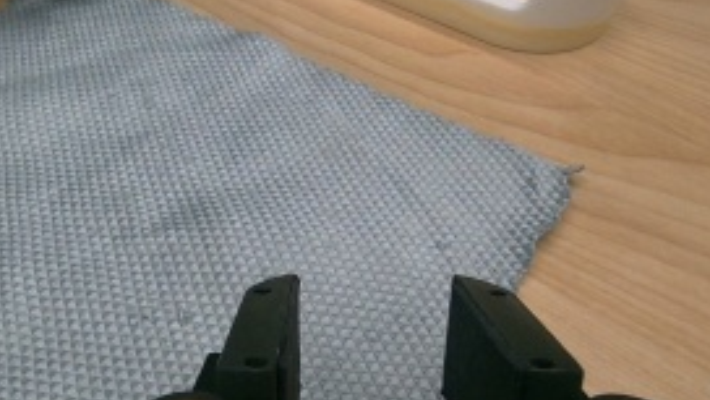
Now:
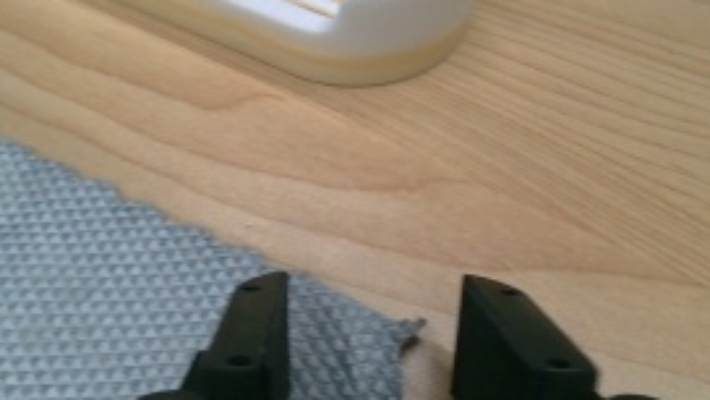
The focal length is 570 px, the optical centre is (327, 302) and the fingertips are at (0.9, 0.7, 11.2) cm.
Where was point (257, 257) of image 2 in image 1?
[470, 130]
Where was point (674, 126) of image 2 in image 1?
out of view
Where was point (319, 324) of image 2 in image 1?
[514, 164]
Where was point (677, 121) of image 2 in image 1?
out of view
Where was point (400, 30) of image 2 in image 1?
[569, 12]
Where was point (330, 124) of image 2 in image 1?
[513, 70]
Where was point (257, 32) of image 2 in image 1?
[467, 11]
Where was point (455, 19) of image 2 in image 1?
[604, 13]
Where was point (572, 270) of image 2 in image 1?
[680, 161]
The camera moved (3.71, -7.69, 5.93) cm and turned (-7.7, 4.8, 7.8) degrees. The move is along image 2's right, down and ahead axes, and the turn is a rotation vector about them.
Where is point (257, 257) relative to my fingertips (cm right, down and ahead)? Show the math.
In image 1: (470, 130)
Lens distortion: small
Without the rotation = (470, 130) rotated by (7.7, -4.8, -7.8) degrees = (396, 30)
Disparity in y = 30 - 257 = -227 px
Pixels from centre = 30 - 302 = -272 px
Depth = (focal length · move down - pixels from centre · move ahead) / disparity = (570 · (-7.69) - (-272) · 5.93) / (-227) = (-4383.3 - (-1612.96)) / (-227) = -2770.34 / (-227) = 12.2 cm
Right of the camera = (x - centre x) · depth / focal length = (257 - 327) · 12.2 / 570 = -1.5 cm
Down from the camera = (y - centre y) · depth / focal length = (257 - 302) · 12.2 / 570 = -1.0 cm
From the fingertips = (right, down, depth) - fingertips = (-1.5, -1.0, 12.2) - (0.9, 0.7, 11.2) = (-2.4, -1.7, 1.0) cm
Would closing now pinch that exact spot? maybe
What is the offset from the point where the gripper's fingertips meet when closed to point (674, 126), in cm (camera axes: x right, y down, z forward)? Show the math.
In image 1: out of view, so can't triangulate
Depth by eye ≈ 14.2 cm
Right of the camera = (x - centre x) · depth / focal length = (674 - 327) · 14.2 / 570 = 8.6 cm
Down from the camera = (y - centre y) · depth / focal length = (126 - 302) · 14.2 / 570 = -4.4 cm
From the fingertips = (right, down, depth) - fingertips = (8.6, -4.4, 14.2) - (0.9, 0.7, 11.2) = (7.7, -5.1, 3.0) cm
Would closing now pinch that exact spot? no
